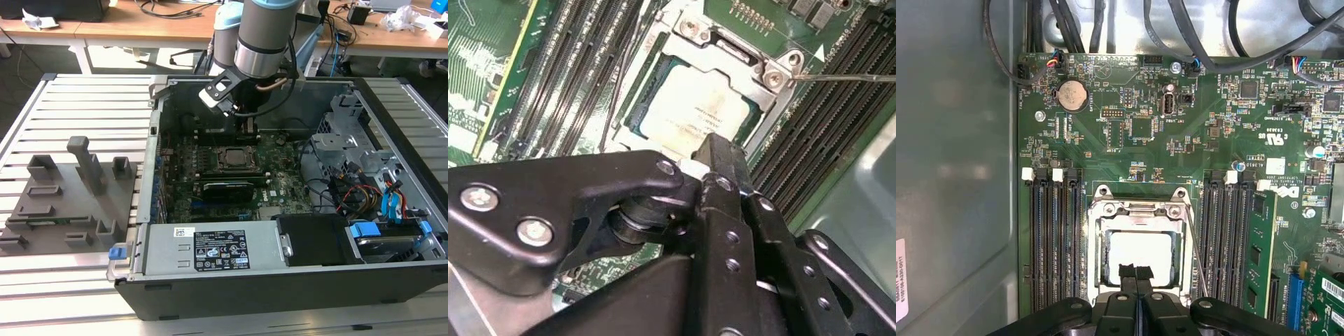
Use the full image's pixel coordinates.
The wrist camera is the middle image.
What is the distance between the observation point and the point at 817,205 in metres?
0.222

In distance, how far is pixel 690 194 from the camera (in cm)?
12.1

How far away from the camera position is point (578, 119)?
196 mm

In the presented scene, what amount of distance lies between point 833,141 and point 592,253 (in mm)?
151

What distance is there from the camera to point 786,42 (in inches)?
7.24

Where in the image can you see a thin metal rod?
(861, 77)

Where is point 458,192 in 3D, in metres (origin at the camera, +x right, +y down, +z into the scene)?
(-0.038, 0.004, 0.070)

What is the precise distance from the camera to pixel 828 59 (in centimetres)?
18.7

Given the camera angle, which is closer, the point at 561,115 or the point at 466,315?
the point at 466,315

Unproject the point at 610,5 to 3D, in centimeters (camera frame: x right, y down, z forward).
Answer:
(-2.7, -7.1, 17.4)

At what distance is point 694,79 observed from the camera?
7.21 inches

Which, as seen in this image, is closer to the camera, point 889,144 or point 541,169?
point 541,169

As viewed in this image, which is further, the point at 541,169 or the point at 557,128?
the point at 557,128

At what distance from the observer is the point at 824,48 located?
7.29 inches

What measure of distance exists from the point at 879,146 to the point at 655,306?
180 millimetres

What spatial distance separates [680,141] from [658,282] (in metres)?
0.124

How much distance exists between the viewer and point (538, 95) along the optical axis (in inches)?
7.45

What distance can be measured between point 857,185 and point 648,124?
117mm
